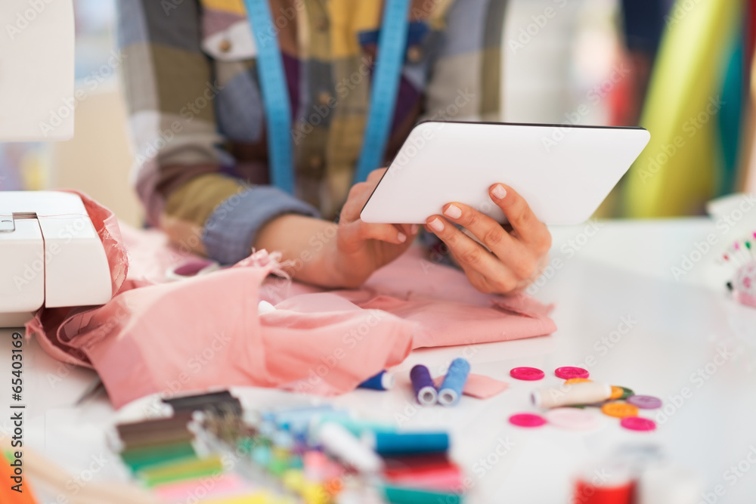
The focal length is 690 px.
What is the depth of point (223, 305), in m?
0.460
